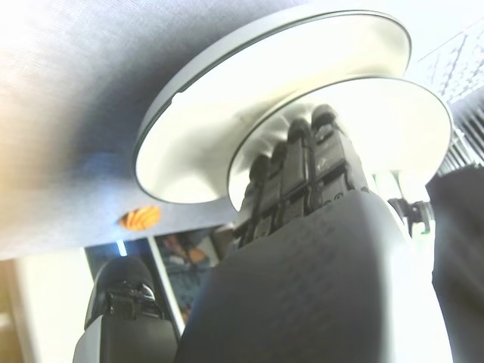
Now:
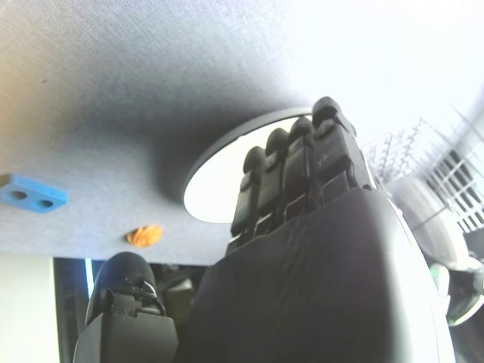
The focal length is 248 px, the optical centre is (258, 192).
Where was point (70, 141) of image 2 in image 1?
out of view
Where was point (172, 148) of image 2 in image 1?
[102, 121]
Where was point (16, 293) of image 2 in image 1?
[51, 269]
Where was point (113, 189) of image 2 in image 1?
[56, 186]
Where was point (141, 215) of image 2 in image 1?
[120, 201]
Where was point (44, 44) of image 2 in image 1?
out of view
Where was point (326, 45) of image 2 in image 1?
out of view
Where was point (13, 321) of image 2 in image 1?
[55, 295]
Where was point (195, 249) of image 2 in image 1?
[212, 213]
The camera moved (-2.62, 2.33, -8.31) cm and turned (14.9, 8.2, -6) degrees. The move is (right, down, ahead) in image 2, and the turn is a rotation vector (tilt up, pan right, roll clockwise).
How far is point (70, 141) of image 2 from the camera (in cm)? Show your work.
Match in image 1: out of view, so can't triangulate
Depth by eye ~ 16.2 cm
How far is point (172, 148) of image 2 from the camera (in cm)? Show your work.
Match in image 1: (102, 121)
Lens distortion: small
Corrected for the turn = (102, 121) rotated by (-14.9, -8.2, 6) degrees = (63, 165)
Shift in x = 63 - 172 = -109 px
Pixels from centre = 63 - 258 = -195 px
Depth = (focal length * move right - pixels from centre * move ahead) / shift = (248 * (-2.62) - (-195) * (-8.31)) / (-109) = (-649.76 - 1620.45) / (-109) = -2270.21 / (-109) = 20.8 cm
